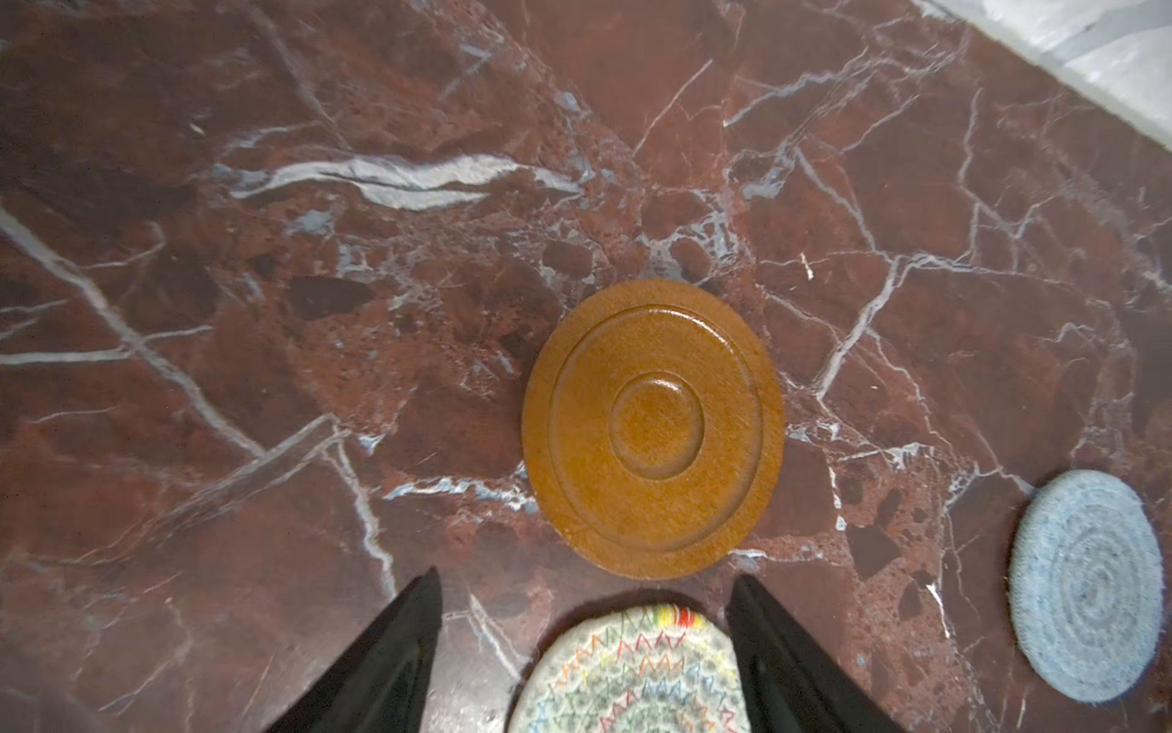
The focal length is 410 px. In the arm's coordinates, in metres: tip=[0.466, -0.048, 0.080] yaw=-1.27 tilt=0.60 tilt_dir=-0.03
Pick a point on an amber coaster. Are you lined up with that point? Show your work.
Amber coaster: at (653, 429)
Spot straight below the gripper: (541, 522)
Error right in the picture ≈ 0.044 m
Error up in the picture ≈ 0.033 m
Picture right, in the arm's axes = (cos(yaw), sin(yaw)) = (cos(-1.27), sin(-1.27)) = (0.296, -0.955)
Picture up, in the arm's axes = (-sin(yaw), cos(yaw)) = (0.955, 0.296)
Move = error right × picture right + error up × picture up = 0.044 × (0.296, -0.955) + 0.033 × (0.955, 0.296) = (0.045, -0.032) m
New position = tip + move = (0.466, -0.048) + (0.045, -0.032) = (0.511, -0.080) m
Distance to move = √(0.045² + (-0.032)²) = 0.055 m
Lined up (within 0.02 m)? 0.055 ≥ 0.02, so no
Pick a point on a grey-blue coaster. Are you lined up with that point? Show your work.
Grey-blue coaster: at (1072, 543)
Spot straight below the gripper: (541, 522)
Error right in the picture ≈ 0.272 m
Error up in the picture ≈ -0.025 m
Picture right, in the arm's axes = (cos(yaw), sin(yaw)) = (cos(-1.27), sin(-1.27)) = (0.296, -0.955)
Picture up, in the arm's axes = (-sin(yaw), cos(yaw)) = (0.955, 0.296)
Move = error right × picture right + error up × picture up = 0.272 × (0.296, -0.955) + (-0.025) × (0.955, 0.296) = (0.057, -0.267) m
New position = tip + move = (0.466, -0.048) + (0.057, -0.267) = (0.523, -0.315) m
Distance to move = √(0.057² + (-0.267)²) = 0.273 m
Lined up (within 0.02 m)? 0.273 ≥ 0.02, so no
